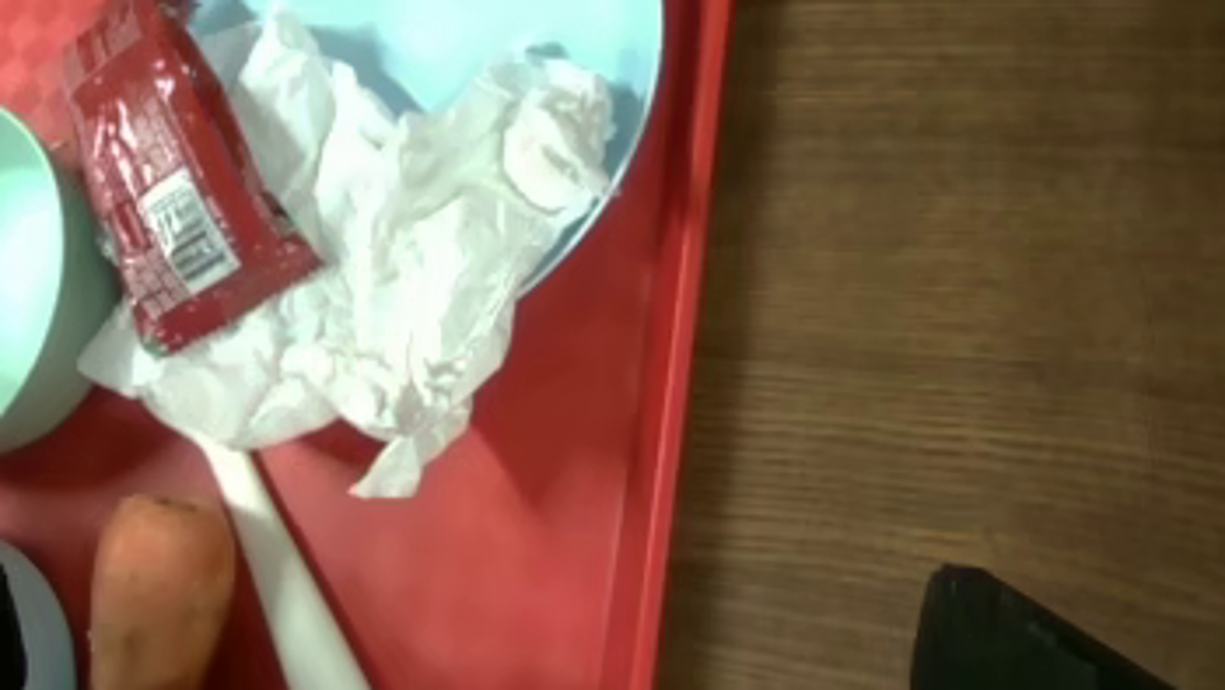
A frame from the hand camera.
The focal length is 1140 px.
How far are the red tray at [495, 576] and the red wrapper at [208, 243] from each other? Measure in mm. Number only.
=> 120
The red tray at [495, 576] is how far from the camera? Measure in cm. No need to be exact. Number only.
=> 30
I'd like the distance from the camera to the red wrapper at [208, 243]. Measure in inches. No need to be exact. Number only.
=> 12
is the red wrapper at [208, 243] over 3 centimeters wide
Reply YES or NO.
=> YES
